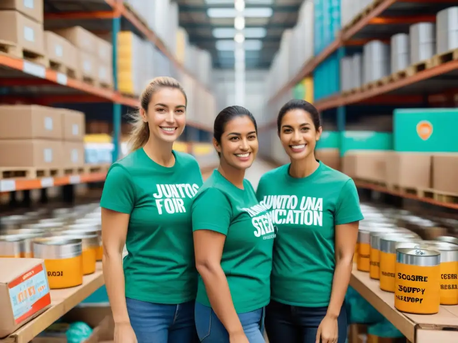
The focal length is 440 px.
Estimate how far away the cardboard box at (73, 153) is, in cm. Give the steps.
Endpoints: (73, 141), (73, 166)
Actual size ≈ 21.8 cm
Size in the image = 166 − 141 = 25 px
Distance from the camera = focal length × actual size / size in the image = 440 × 21.8 / 25 = 383.7 cm
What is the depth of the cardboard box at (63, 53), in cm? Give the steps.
Endpoints: (45, 31), (77, 70)
Actual size ≈ 39.6 cm
Size in the image = √((77 − 45)² + (70 − 31)²) = 50 px
Distance from the camera = focal length × actual size / size in the image = 440 × 39.6 / 50 = 348.5 cm
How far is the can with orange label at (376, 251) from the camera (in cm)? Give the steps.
Endpoints: (407, 230), (369, 277)
Actual size ≈ 32.9 cm
Size in the image = √((407 − 369)² + (277 − 230)²) = 60 px
Distance from the camera = focal length × actual size / size in the image = 440 × 32.9 / 60 = 241.3 cm
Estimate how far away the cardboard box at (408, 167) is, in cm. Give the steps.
Endpoints: (386, 170), (430, 170)
Actual size ≈ 32.6 cm
Size in the image = 430 − 386 = 44 px
Distance from the camera = focal length × actual size / size in the image = 440 × 32.6 / 44 = 326.0 cm
